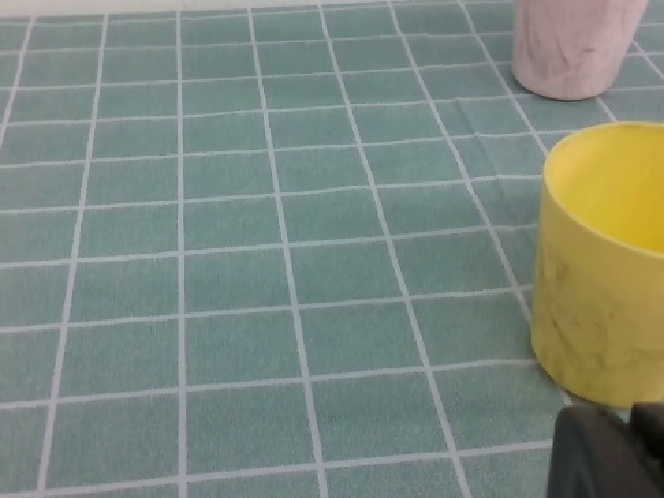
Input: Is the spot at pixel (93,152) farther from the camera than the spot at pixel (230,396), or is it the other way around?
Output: spot at pixel (93,152)
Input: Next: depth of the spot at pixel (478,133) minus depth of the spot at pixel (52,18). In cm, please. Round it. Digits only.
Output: -10
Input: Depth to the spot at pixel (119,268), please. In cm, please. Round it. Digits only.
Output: 38
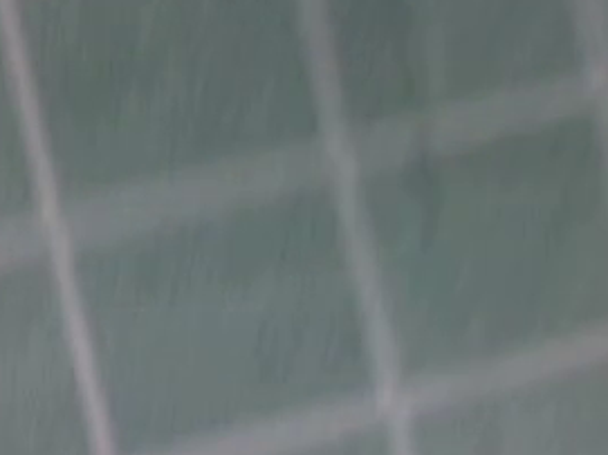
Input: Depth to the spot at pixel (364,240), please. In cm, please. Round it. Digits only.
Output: 25
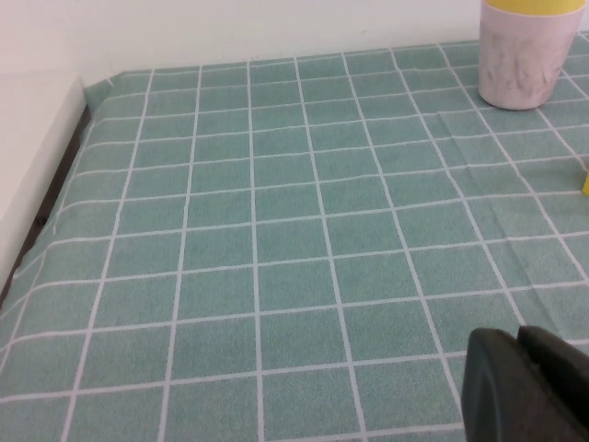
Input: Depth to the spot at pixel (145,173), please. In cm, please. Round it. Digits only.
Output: 46
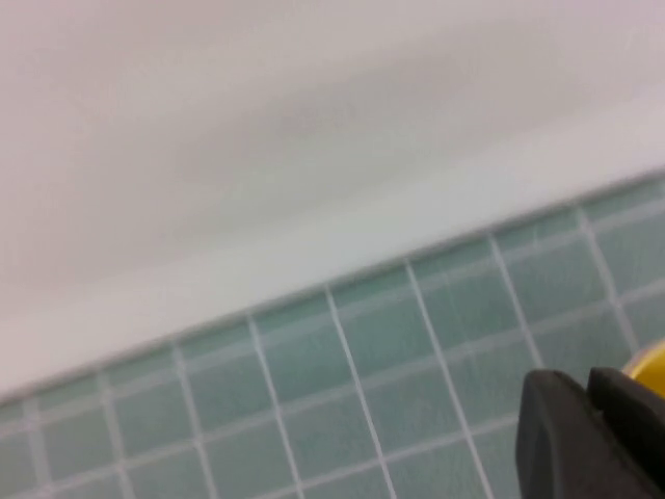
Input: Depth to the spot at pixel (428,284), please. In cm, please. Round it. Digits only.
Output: 39
